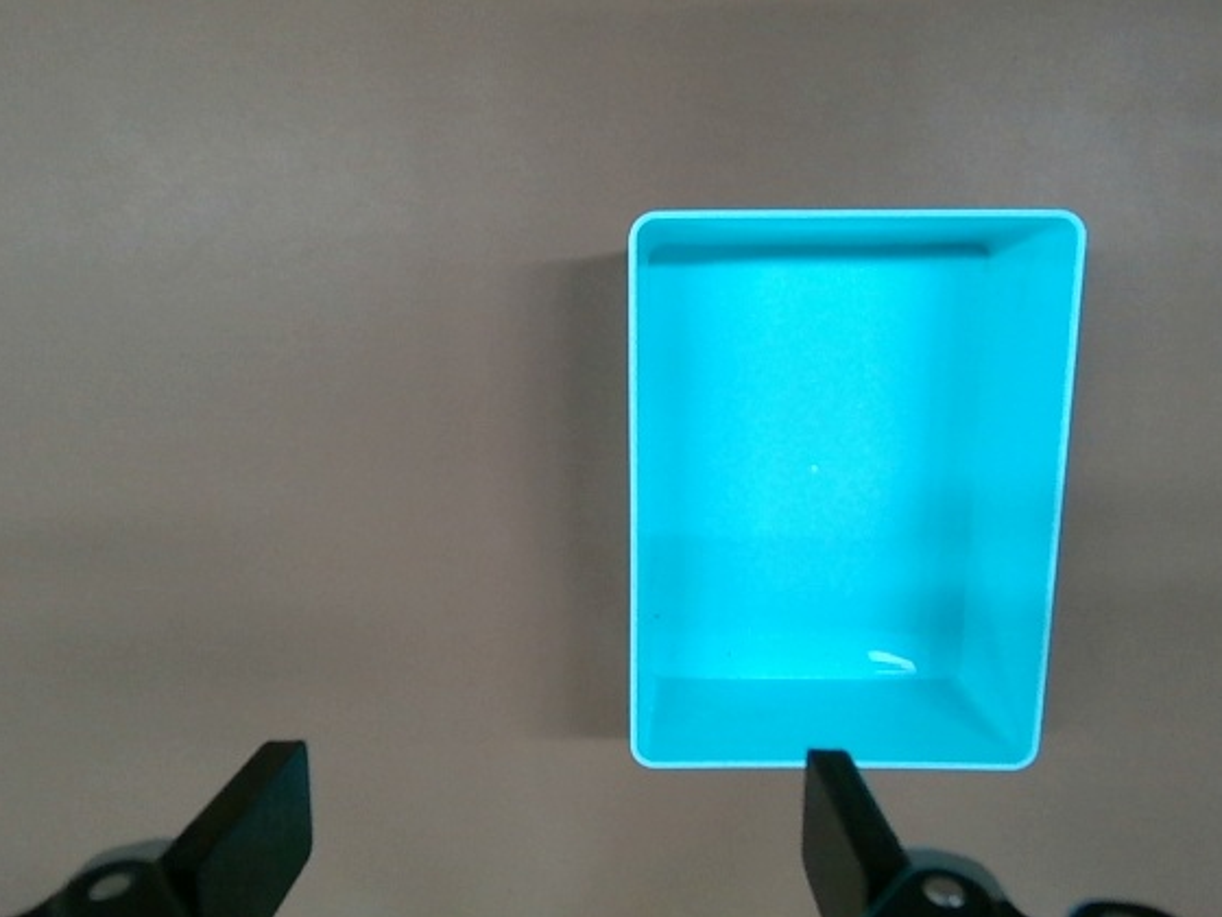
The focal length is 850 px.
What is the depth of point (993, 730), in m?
0.51
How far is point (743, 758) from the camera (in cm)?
49.0
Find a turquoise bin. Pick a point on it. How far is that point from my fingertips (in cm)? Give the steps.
Where the fingertips would meet: at (565, 762), depth ~ 16.4 cm
Turquoise bin: at (849, 376), depth ~ 54.7 cm
Ahead = object depth - fingertip depth = 54.7 - 16.4 = 38.3 cm
Right of the fingertips ~ 15.9 cm
Down from the fingertips ~ -11.1 cm
Distance = sqrt(ahead**2 + right**2 + down**2) = sqrt(38.3**2 + 15.9**2 + (-11.1)**2) = 42.9 cm
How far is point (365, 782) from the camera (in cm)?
61.0
